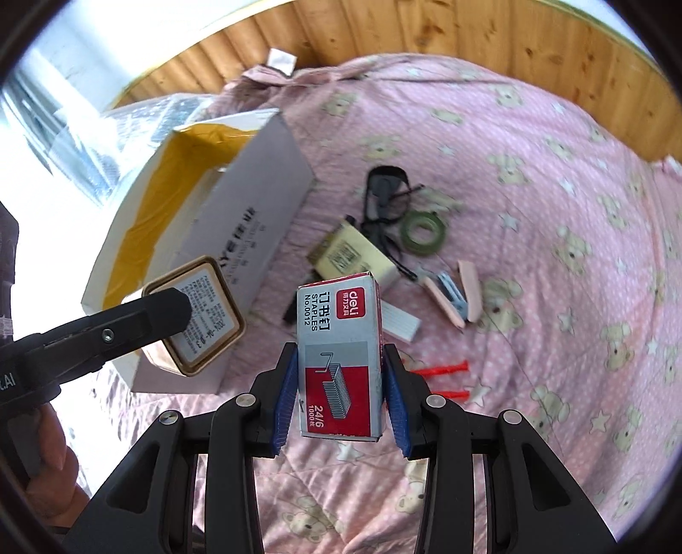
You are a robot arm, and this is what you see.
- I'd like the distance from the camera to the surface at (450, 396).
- 20.0 cm.
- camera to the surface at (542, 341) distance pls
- 19.0 cm.
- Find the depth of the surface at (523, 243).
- 22.7 cm.
